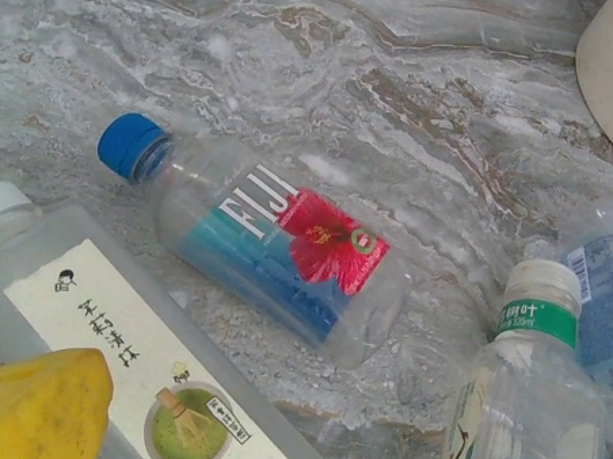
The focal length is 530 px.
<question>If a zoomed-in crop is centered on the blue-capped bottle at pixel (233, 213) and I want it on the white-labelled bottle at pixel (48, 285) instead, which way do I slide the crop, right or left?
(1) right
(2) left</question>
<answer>2</answer>
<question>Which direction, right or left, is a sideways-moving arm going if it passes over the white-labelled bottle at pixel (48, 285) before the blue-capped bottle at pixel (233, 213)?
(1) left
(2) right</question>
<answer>2</answer>
